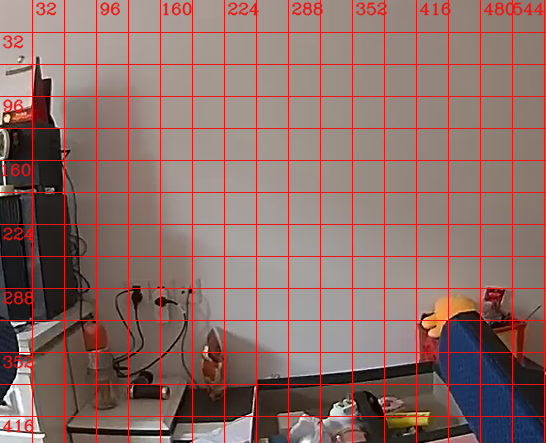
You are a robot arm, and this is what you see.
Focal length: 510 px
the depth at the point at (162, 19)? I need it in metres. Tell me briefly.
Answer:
I'd say 1.65 metres.
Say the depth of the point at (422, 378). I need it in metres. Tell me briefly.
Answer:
It's roughly 0.75 metres from the lens.
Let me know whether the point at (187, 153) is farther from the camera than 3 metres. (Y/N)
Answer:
N.
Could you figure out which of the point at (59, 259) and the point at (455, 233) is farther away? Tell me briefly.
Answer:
Probably the point at (455, 233).
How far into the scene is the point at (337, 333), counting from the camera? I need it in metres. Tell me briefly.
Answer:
Its depth is about 1.69 metres.
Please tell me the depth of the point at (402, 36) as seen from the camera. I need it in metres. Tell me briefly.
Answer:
That's 1.68 metres.
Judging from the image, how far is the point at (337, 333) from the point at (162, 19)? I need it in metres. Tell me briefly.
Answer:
The distance is about 1.23 metres.
